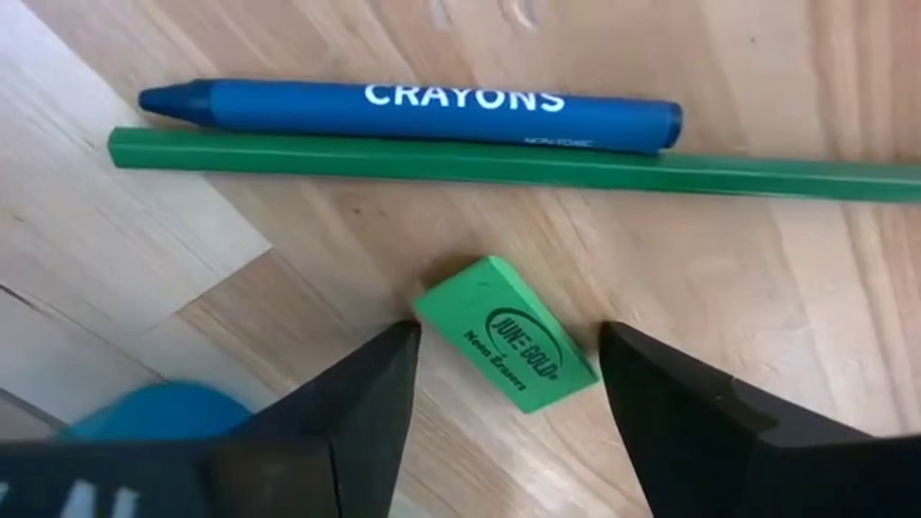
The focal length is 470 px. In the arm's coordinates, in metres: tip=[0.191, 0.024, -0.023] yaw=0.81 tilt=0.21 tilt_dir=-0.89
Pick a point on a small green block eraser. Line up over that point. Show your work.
Small green block eraser: at (502, 353)
Where the gripper would land: (513, 339)
Gap right in the image ≈ -0.003 m
Gap up in the image ≈ 0.003 m
Image right, in the arm's axes = (cos(yaw), sin(yaw)) = (cos(0.81), sin(0.81)) = (0.689, 0.724)
Image up, in the arm's axes = (-sin(yaw), cos(yaw)) = (-0.724, 0.689)
Move = gap right * image right + gap up * image up = -0.003 * (0.689, 0.724) + 0.003 * (-0.724, 0.689) = (-0.004, 0.000) m
Target = tip + move = (0.191, 0.024) + (-0.004, 0.000) = (0.187, 0.024) m
Distance to move = sqrt((-0.004)^2 + 0.000^2) = 0.004 m
Lined up already (within 0.02 m)? 0.004 < 0.02, so yes
